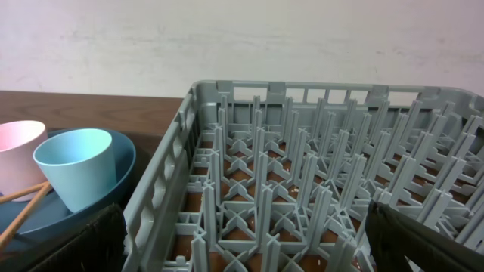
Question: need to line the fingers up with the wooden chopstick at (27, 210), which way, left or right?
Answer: left

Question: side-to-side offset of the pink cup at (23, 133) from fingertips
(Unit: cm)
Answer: 27.7 centimeters to the left

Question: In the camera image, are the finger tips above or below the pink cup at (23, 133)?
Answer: below

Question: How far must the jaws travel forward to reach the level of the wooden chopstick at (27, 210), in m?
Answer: 0.111 meters

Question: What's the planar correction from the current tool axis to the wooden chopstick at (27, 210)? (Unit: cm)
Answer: 20.6 centimeters to the left, 9.3 centimeters down

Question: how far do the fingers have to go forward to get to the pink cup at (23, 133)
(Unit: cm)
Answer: 20.8 centimeters

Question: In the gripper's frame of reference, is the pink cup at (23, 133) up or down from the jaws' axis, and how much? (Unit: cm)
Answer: 5.5 centimeters down

